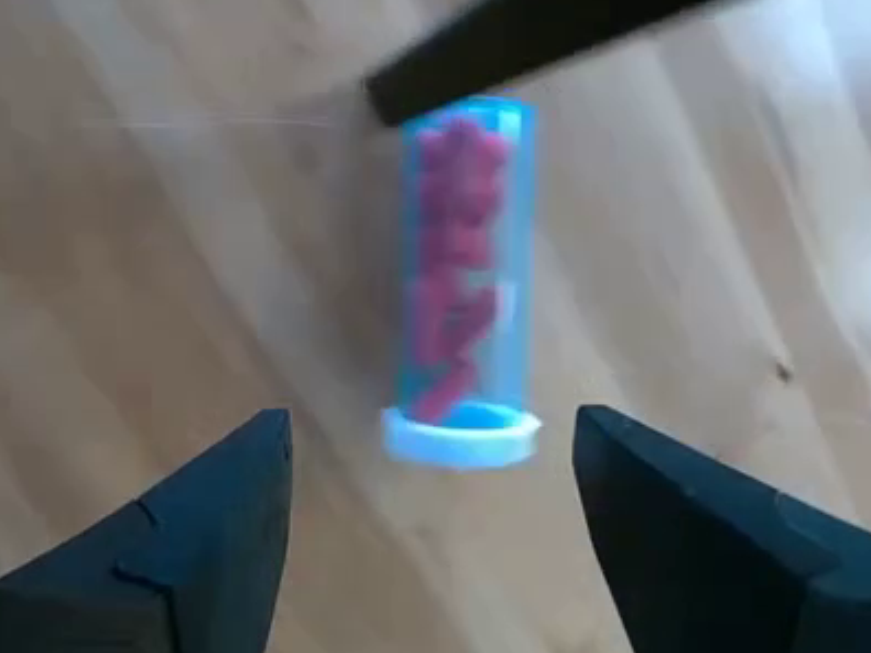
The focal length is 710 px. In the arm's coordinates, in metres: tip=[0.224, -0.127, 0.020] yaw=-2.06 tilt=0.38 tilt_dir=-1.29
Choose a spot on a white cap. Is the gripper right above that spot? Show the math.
White cap: at (487, 443)
Spot straight below the gripper: (401, 405)
Offset right in the image: about 0.013 m
Offset up in the image: about -0.005 m
Image right, in the arm's axes = (cos(yaw), sin(yaw)) = (cos(-2.06), sin(-2.06)) = (-0.470, -0.883)
Image up, in the arm's axes = (-sin(yaw), cos(yaw)) = (0.883, -0.470)
Move = offset right * image right + offset up * image up = 0.013 * (-0.470, -0.883) + (-0.005) * (0.883, -0.470) = (-0.011, -0.009) m
Target = tip + move = (0.224, -0.127) + (-0.011, -0.009) = (0.213, -0.136) m
Length of the move = sqrt((-0.011)^2 + (-0.009)^2) = 0.014 m
Lined up (within 0.02 m)? 0.014 < 0.02, so yes
